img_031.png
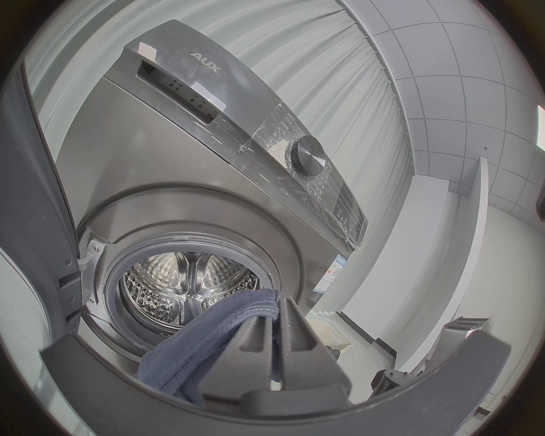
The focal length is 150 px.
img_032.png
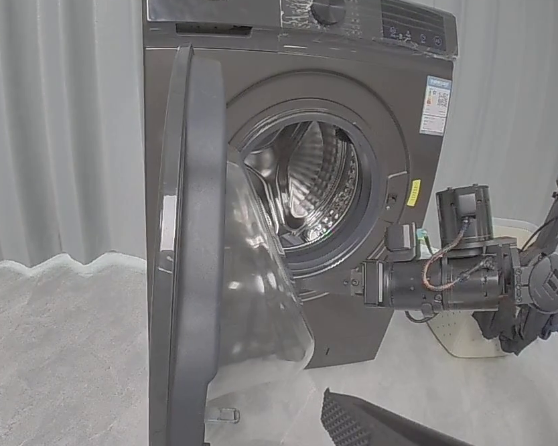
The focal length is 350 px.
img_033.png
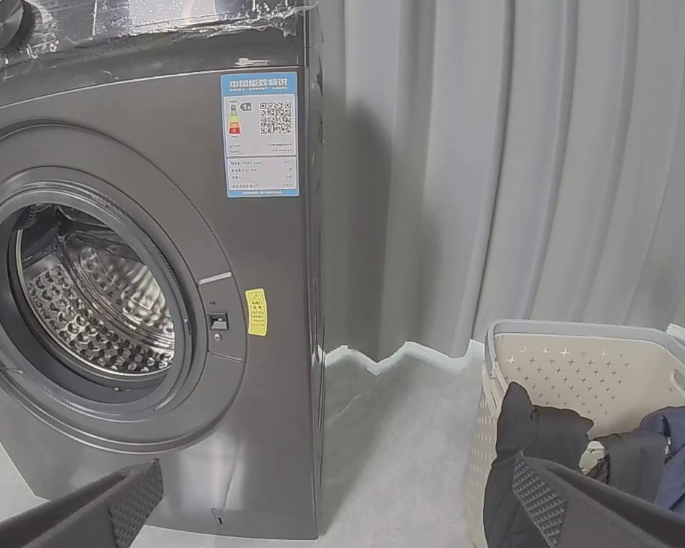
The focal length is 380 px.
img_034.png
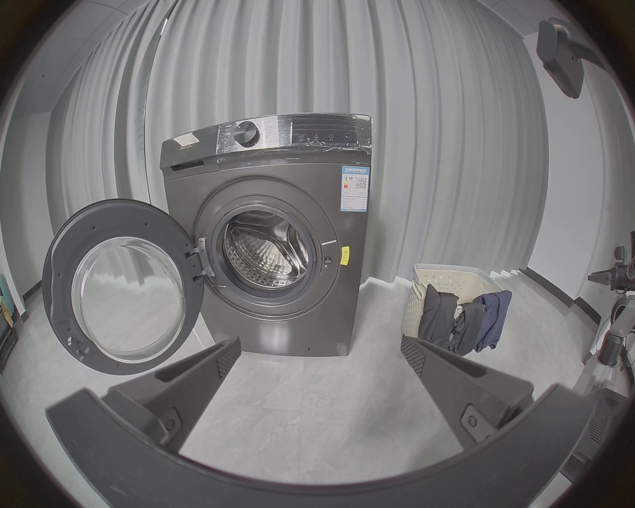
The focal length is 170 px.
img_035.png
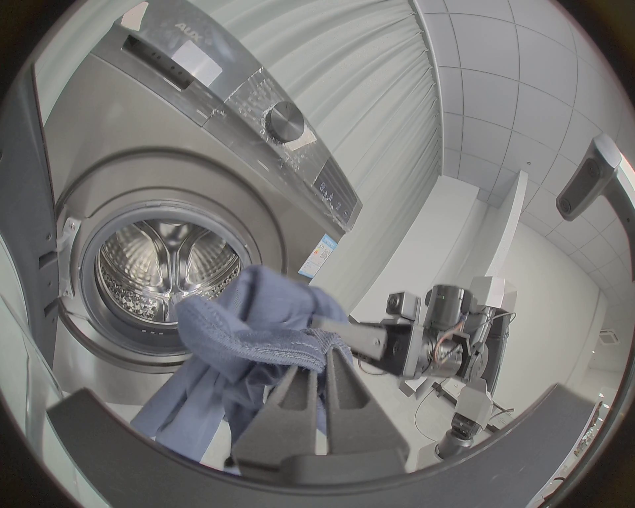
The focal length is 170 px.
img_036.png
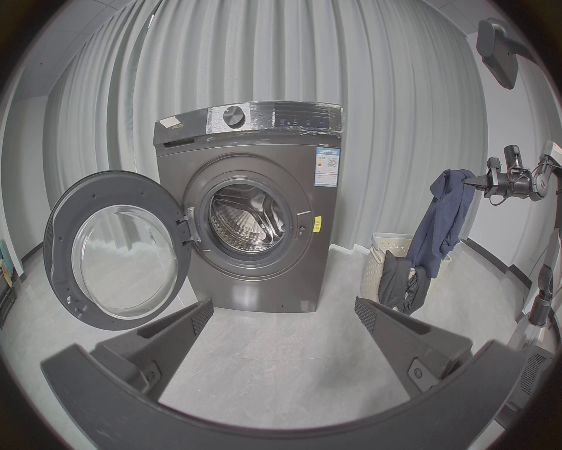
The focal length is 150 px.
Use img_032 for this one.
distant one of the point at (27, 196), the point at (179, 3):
the point at (27, 196)
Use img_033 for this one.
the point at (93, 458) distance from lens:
49.5 cm
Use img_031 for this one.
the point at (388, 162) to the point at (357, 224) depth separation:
107.1 cm
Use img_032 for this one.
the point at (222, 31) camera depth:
51.2 cm
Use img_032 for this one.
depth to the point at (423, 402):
85.5 cm
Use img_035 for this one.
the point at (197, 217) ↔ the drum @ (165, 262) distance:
38.5 cm
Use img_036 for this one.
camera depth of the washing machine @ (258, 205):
73.2 cm
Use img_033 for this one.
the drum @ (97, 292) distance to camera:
67.5 cm
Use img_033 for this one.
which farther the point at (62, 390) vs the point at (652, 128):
the point at (652, 128)
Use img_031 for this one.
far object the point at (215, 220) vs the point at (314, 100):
the point at (314, 100)
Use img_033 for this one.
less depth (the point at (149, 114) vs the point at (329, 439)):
the point at (149, 114)
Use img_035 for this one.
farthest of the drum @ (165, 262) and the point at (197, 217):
the drum @ (165, 262)
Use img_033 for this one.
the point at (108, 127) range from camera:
30.9 cm
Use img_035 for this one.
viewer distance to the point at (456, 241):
206.4 cm
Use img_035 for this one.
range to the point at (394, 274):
243.0 cm
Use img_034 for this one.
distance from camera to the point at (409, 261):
113.5 cm
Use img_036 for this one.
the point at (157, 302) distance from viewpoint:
34.2 cm
